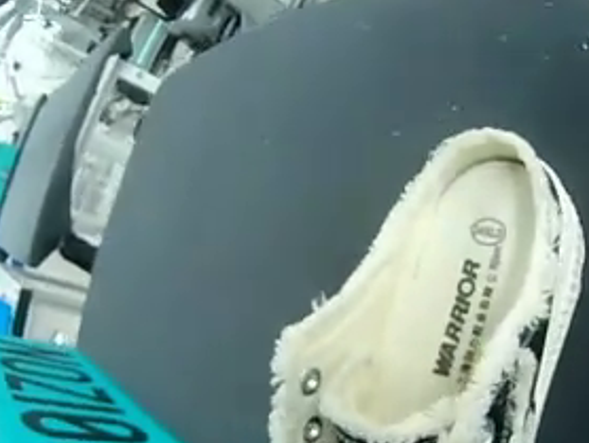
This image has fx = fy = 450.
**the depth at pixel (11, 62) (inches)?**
Its depth is about 138.4 in.

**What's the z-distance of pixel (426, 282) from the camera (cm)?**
Roughly 17.8 cm.

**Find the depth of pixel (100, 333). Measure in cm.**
It's about 47.8 cm away.

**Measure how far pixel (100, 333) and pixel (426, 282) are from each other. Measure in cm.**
Somewhere around 42.4 cm.

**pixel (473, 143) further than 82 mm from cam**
yes

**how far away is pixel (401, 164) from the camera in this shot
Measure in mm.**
About 261 mm.

